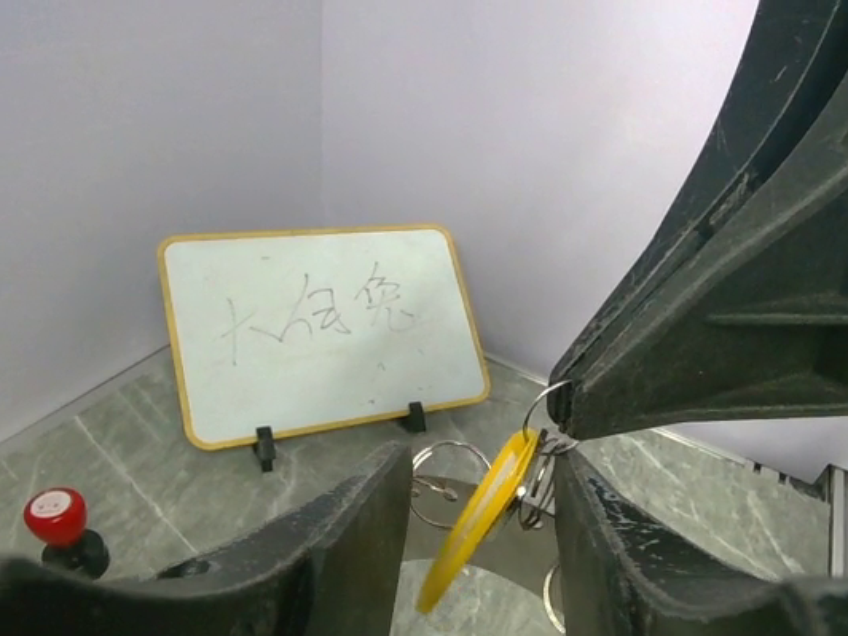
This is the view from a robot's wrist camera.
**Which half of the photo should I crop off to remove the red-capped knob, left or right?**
Left.

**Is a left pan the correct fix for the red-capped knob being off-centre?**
Yes.

